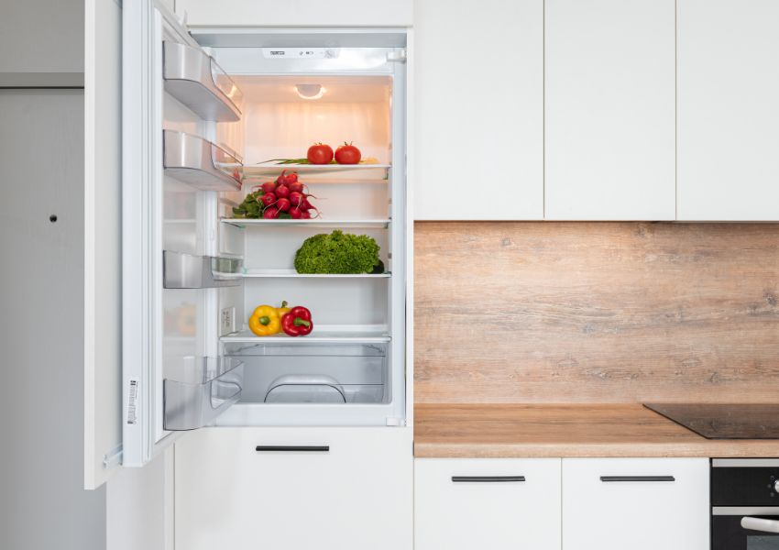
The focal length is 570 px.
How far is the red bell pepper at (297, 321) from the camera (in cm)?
191.4
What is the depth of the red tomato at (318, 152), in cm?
185.5
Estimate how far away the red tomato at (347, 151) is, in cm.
183.3
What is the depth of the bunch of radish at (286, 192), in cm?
185.1
